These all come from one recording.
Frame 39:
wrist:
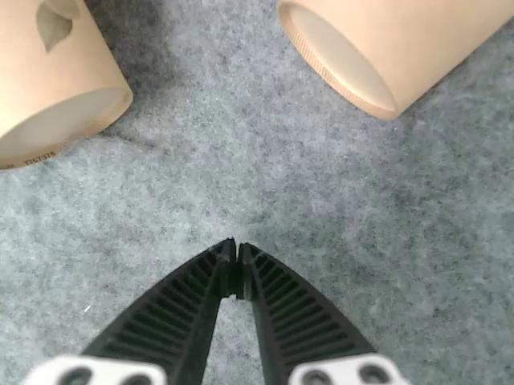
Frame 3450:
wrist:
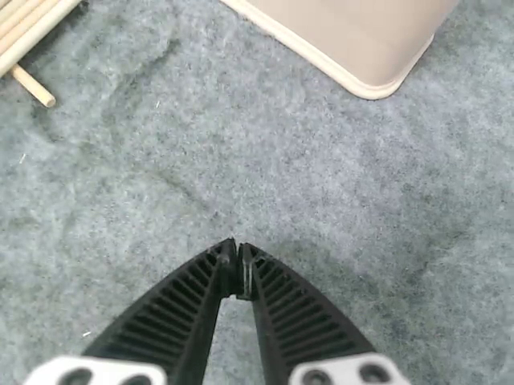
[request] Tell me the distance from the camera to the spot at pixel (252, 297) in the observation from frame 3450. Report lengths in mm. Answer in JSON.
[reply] {"result_mm": 114}
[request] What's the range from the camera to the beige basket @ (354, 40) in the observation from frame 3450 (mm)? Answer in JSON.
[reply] {"result_mm": 167}
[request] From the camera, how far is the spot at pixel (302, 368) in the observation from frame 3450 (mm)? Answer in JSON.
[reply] {"result_mm": 75}
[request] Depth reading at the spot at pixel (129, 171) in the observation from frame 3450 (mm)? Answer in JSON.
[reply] {"result_mm": 162}
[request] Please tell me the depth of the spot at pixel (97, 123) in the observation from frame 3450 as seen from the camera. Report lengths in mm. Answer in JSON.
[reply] {"result_mm": 166}
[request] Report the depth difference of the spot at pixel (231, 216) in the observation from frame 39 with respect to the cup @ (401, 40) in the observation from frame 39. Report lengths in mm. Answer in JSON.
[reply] {"result_mm": 46}
